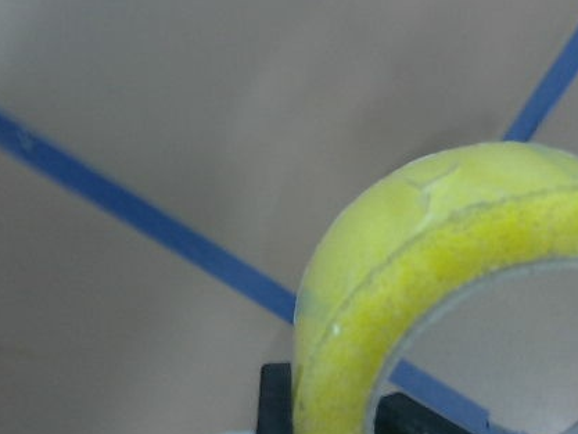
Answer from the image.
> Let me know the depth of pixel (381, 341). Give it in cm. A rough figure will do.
The depth is 13 centimetres.
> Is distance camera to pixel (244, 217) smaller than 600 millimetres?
yes
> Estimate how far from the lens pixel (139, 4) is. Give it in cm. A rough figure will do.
Approximately 21 centimetres.
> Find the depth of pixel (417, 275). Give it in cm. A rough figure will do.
12 centimetres from the camera.
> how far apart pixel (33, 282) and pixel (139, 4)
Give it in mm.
Straight line: 104 millimetres.
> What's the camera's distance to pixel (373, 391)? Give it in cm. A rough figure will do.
About 13 centimetres.
